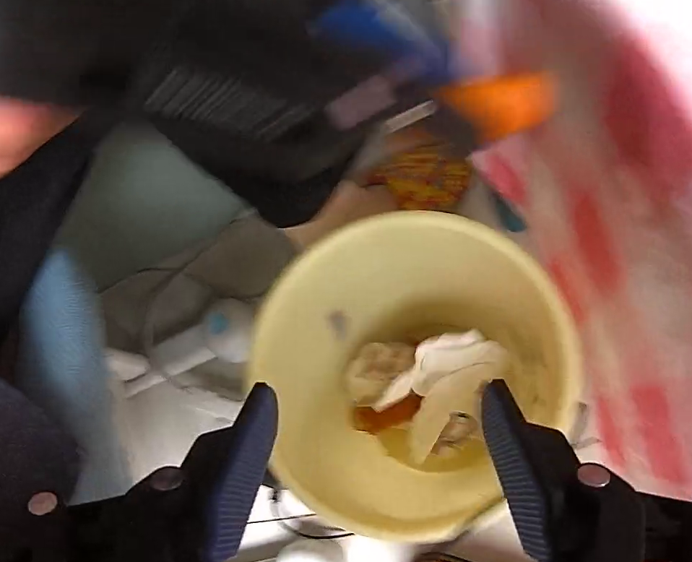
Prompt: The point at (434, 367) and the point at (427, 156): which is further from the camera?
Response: The point at (427, 156).

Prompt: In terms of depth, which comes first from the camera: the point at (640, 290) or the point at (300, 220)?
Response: The point at (640, 290).

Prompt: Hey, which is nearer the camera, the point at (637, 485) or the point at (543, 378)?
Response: The point at (637, 485).

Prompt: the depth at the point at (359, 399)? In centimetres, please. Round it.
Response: 46 cm.

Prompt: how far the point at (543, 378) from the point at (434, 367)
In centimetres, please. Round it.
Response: 16 cm.

